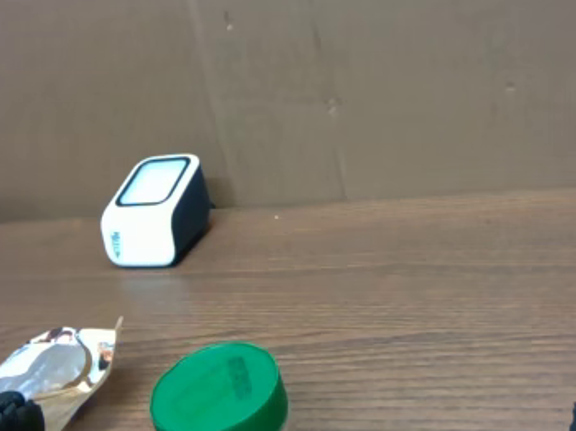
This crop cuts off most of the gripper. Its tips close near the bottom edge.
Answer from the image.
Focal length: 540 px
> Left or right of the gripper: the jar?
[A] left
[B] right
[A]
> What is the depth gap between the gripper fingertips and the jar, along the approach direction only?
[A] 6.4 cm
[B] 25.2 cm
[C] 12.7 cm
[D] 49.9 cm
[C]
